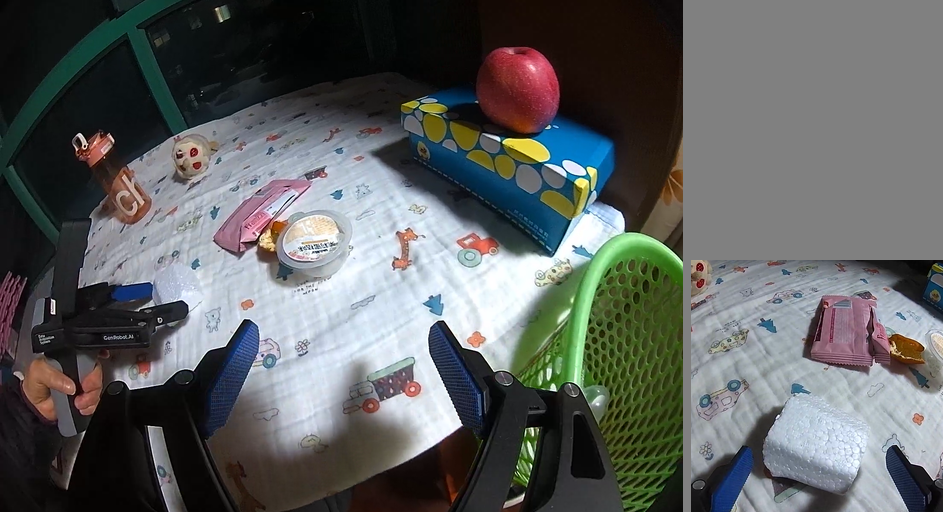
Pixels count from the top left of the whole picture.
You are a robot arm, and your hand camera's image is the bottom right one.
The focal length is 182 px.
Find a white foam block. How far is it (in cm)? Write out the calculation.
Position in the image: (816, 444)
Edge pixels: (770, 427), (861, 460)
Span in the image = √((861 - 770)² + (460 - 427)²) = 97 px
True span ≈ 6.0 cm
Depth = focal length × true span / span in the image = 182 × 6.0 / 97 = 11.3 cm
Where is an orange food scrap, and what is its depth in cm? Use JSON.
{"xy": [907, 349], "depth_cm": 17.8}
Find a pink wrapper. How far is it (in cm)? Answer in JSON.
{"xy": [844, 330], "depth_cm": 17.1}
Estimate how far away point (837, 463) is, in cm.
10.4
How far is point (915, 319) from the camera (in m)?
0.23
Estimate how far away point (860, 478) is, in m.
0.12
